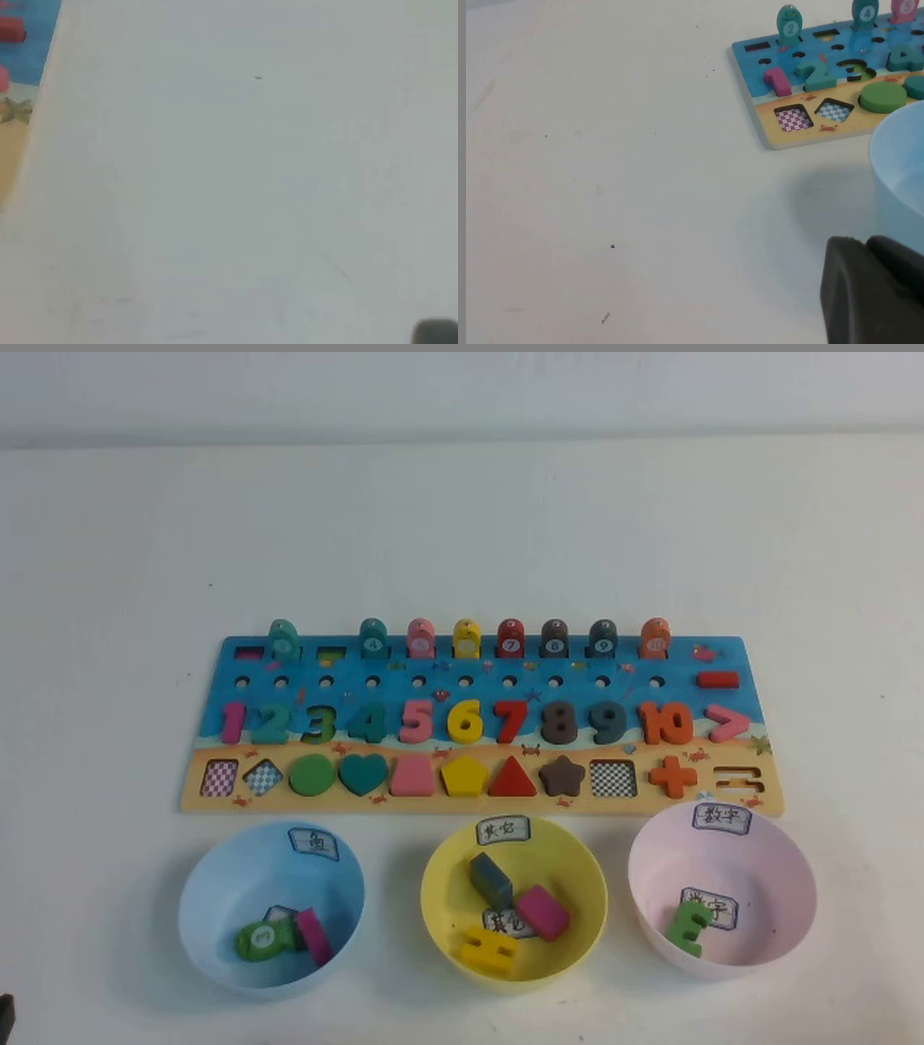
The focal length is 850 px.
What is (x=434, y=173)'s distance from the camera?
1.195ft

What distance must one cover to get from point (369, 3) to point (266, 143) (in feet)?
0.48

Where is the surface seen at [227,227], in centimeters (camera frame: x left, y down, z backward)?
(0.0, 2.1, -32.4)

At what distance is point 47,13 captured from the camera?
0.43 meters

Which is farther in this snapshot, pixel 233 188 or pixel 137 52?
pixel 137 52

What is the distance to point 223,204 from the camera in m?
0.33

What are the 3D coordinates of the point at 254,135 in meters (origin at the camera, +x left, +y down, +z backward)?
(-0.011, -0.016, -0.372)

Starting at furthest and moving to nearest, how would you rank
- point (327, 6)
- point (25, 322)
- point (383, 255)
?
point (327, 6) → point (383, 255) → point (25, 322)

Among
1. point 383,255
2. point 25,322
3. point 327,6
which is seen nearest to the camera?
point 25,322

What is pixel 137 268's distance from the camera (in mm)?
302

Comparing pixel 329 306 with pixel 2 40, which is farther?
pixel 2 40

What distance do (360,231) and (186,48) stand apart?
0.476ft

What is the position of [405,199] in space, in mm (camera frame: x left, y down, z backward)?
(-70, 11, -348)

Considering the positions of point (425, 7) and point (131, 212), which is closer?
point (131, 212)

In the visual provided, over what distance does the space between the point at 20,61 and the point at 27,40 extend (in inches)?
0.77

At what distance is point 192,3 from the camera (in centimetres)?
46.1

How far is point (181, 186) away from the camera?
340 mm

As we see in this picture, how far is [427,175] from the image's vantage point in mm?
363

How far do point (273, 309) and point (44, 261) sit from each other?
0.08 metres

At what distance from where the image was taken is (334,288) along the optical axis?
0.30 metres

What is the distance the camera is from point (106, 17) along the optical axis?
17.31 inches

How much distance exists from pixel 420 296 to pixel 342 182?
0.211ft

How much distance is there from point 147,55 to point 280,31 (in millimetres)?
75
